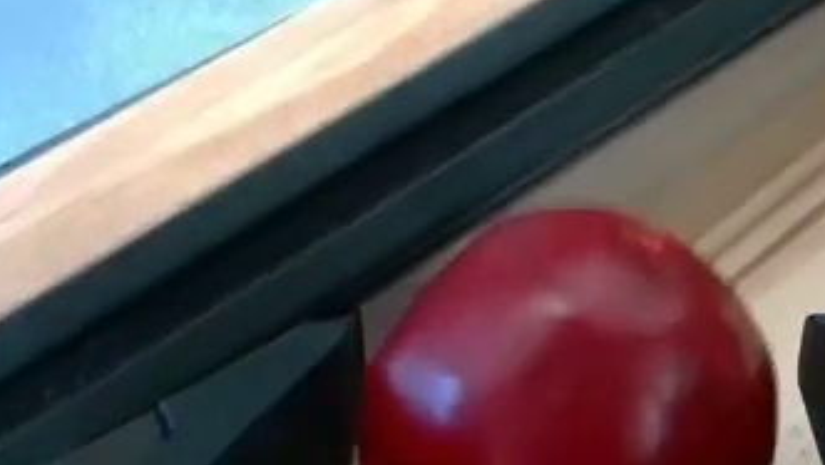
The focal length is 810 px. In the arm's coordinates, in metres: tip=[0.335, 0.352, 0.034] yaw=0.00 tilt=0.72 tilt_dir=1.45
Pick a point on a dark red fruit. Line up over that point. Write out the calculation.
Dark red fruit: pixel (567, 421)
Spot straight below the gripper: (586, 361)
Gap right in the picture: about -0.006 m
Gap up in the picture: about -0.011 m
Picture right, in the arm's axes = (cos(yaw), sin(yaw)) = (cos(0.00), sin(0.00)) = (1.000, 0.000)
Picture up, in the arm's axes = (-sin(yaw), cos(yaw)) = (0.000, 1.000)
Move = gap right * picture right + gap up * picture up = -0.006 * (1.000, 0.000) + (-0.011) * (0.000, 1.000) = (-0.006, -0.011) m
Target = tip + move = (0.335, 0.352) + (-0.006, -0.011) = (0.329, 0.341) m
Length of the move = sqrt((-0.006)^2 + (-0.011)^2) = 0.013 m
Lined up already (within 0.02 m)? 0.013 < 0.02, so yes
